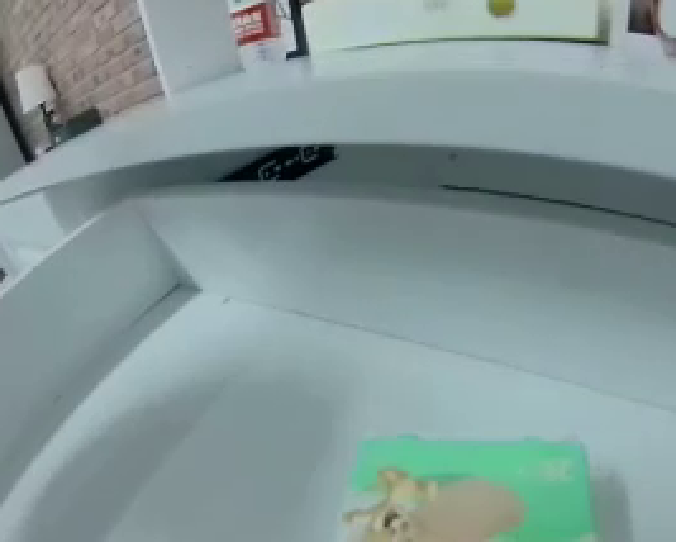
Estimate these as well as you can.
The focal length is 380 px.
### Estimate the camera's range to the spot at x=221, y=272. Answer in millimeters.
271 mm

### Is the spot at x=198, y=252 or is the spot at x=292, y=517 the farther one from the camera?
the spot at x=198, y=252

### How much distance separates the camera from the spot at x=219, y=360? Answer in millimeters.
226 mm

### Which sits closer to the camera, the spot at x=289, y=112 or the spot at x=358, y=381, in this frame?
the spot at x=289, y=112

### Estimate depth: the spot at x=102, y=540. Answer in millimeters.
142 mm

